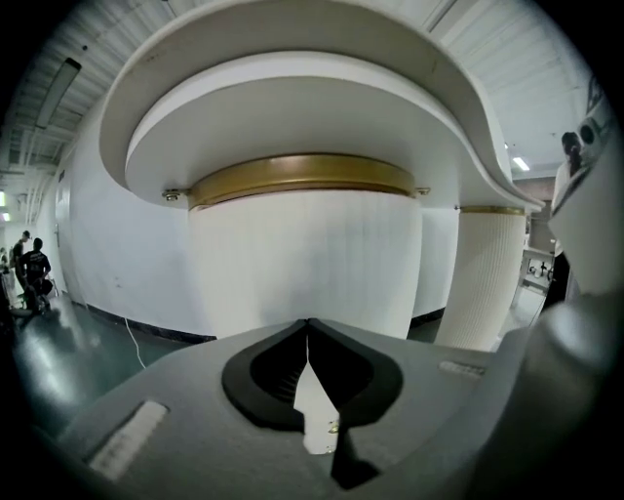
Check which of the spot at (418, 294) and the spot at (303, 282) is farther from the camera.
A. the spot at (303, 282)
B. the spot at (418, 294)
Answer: B
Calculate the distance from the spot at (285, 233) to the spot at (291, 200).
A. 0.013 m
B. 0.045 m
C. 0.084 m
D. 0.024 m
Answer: D
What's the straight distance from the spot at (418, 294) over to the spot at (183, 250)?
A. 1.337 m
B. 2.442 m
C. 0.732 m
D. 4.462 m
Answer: A
